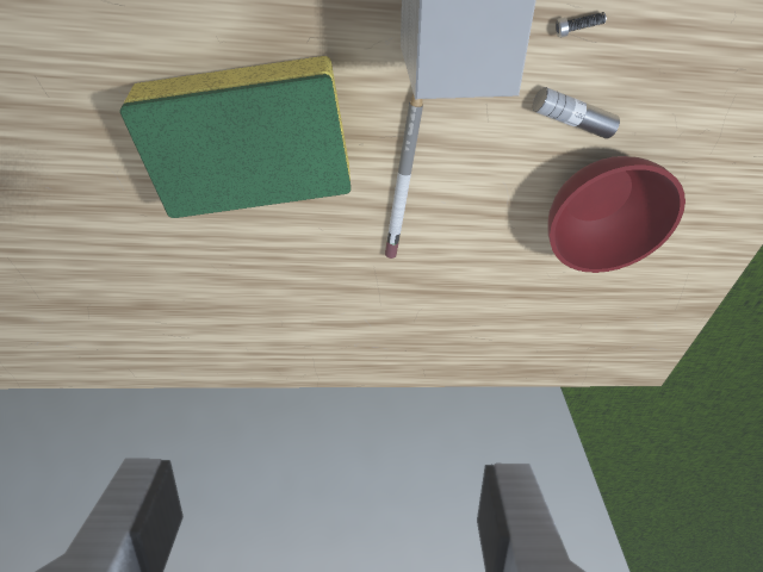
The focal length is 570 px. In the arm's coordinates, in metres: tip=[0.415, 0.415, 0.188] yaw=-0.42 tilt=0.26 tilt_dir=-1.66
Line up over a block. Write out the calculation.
Block: at (465, 47)
Where the gripper would land: (323, 87)
Error right in the picture: about 0.060 m
Error up in the picture: about 0.031 m
Picture right, in the arm's axes = (cos(yaw), sin(yaw)) = (cos(-0.42), sin(-0.42)) = (0.913, -0.408)
Picture up, in the arm's axes = (-sin(yaw), cos(yaw)) = (0.408, 0.913)
Move = error right * picture right + error up * picture up = 0.060 * (0.913, -0.408) + 0.031 * (0.408, 0.913) = (0.067, 0.004) m
Goal = tip + move = (0.415, 0.415) + (0.067, 0.004) = (0.482, 0.419) m
Length of the move = sqrt(0.067^2 + 0.004^2) = 0.067 m
Lined up before moving (within 0.02 m)? 0.067 >= 0.02, so no
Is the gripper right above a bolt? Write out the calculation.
Bolt: at (578, 24)
Where the gripper would land: (323, 87)
Error right in the picture: about 0.131 m
Error up in the picture: about 0.021 m
Picture right, in the arm's axes = (cos(yaw), sin(yaw)) = (cos(-0.42), sin(-0.42)) = (0.913, -0.408)
Picture up, in the arm's axes = (-sin(yaw), cos(yaw)) = (0.408, 0.913)
Move = error right * picture right + error up * picture up = 0.131 * (0.913, -0.408) + 0.021 * (0.408, 0.913) = (0.128, -0.034) m
Goal = tip + move = (0.415, 0.415) + (0.128, -0.034) = (0.543, 0.381) m
Length of the move = sqrt(0.128^2 + (-0.034)^2) = 0.132 m
Lined up (within 0.02 m)? 0.132 >= 0.02, so no
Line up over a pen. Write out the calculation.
Pen: at (403, 175)
Where the gripper would land: (323, 87)
Error right in the picture: about 0.045 m
Error up in the picture: about -0.066 m
Picture right, in the arm's axes = (cos(yaw), sin(yaw)) = (cos(-0.42), sin(-0.42)) = (0.913, -0.408)
Picture up, in the arm's axes = (-sin(yaw), cos(yaw)) = (0.408, 0.913)
Move = error right * picture right + error up * picture up = 0.045 * (0.913, -0.408) + (-0.066) * (0.408, 0.913) = (0.014, -0.079) m
Goal = tip + move = (0.415, 0.415) + (0.014, -0.079) = (0.429, 0.336) m
Length of the move = sqrt(0.014^2 + (-0.079)^2) = 0.080 m
Lined up before moving (within 0.02 m)? 0.080 >= 0.02, so no
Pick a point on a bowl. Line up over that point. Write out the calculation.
Bowl: at (614, 213)
Where the gripper would land: (323, 87)
Error right in the picture: about 0.189 m
Error up in the picture: about -0.102 m
Picture right, in the arm's axes = (cos(yaw), sin(yaw)) = (cos(-0.42), sin(-0.42)) = (0.913, -0.408)
Picture up, in the arm's axes = (-sin(yaw), cos(yaw)) = (0.408, 0.913)
Move = error right * picture right + error up * picture up = 0.189 * (0.913, -0.408) + (-0.102) * (0.408, 0.913) = (0.131, -0.170) m
Goal = tip + move = (0.415, 0.415) + (0.131, -0.170) = (0.546, 0.245) m
Length of the move = sqrt(0.131^2 + (-0.170)^2) = 0.215 m
Lined up before moving (within 0.02 m)? 0.215 >= 0.02, so no
